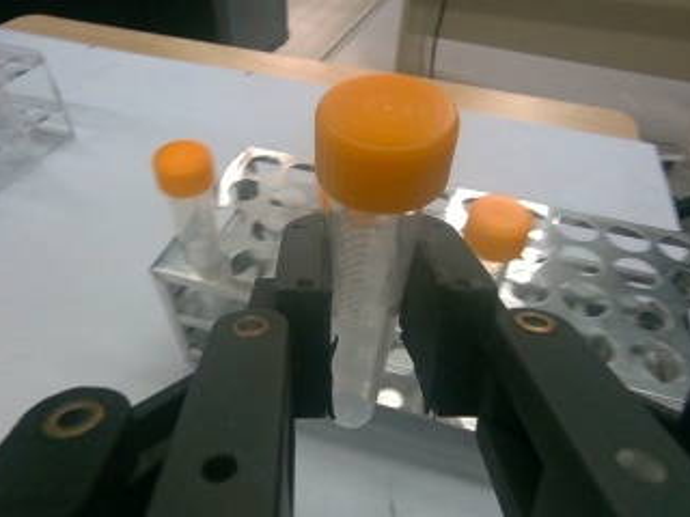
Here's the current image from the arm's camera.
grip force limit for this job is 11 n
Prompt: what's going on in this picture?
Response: a dark gripper is holding a clear plastic tube with an orange cap above a table, with more orange-capped tubes sitting in a metal rack behind it.

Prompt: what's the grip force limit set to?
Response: 11 n

Prompt: i need the depth for the metal rack at x=630, y=283
Report lengths in mm. No need to be exact. Don't use digits.
Response: Two hundred five millimetres

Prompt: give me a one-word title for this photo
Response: gripping

